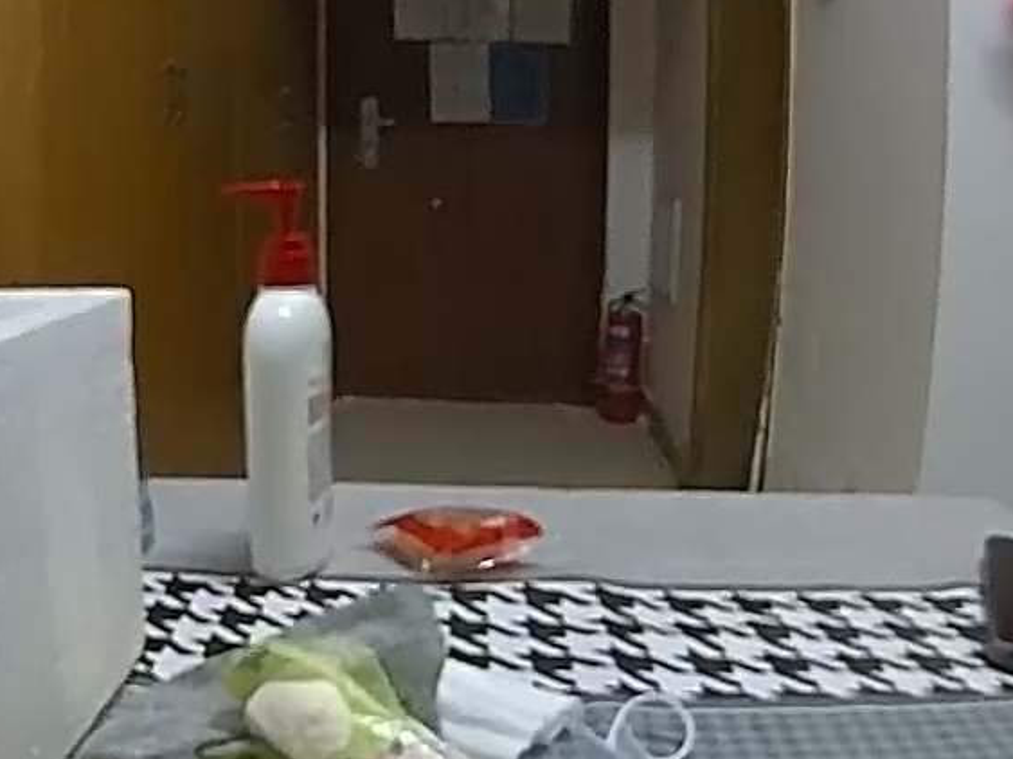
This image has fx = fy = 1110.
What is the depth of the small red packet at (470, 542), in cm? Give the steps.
Actual size: about 8.4 cm
Endpoints: (376, 542), (533, 542)
Size in pixels = 533 - 376 = 157 px
Distance from the camera = focal length * actual size / size in pixels = 1110 * 8.4 / 157 = 59.4 cm
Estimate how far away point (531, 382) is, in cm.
408.6
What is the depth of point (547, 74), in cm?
378.4
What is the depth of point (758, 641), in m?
0.480
